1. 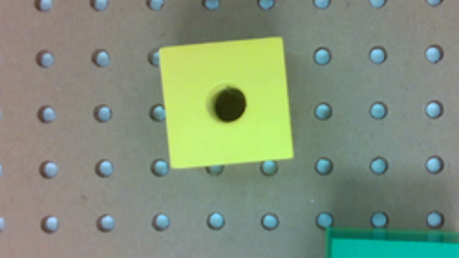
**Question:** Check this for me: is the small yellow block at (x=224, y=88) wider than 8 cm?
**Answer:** No

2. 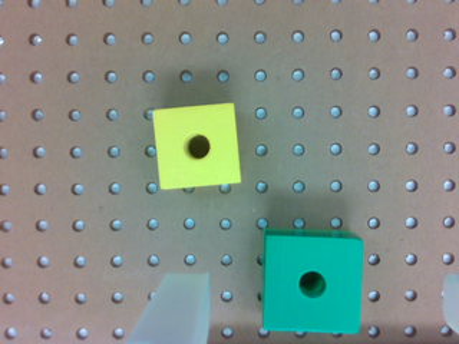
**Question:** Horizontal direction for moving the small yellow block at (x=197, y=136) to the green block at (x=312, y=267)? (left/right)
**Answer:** Right

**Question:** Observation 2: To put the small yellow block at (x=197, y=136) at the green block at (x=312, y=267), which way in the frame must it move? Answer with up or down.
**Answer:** Down

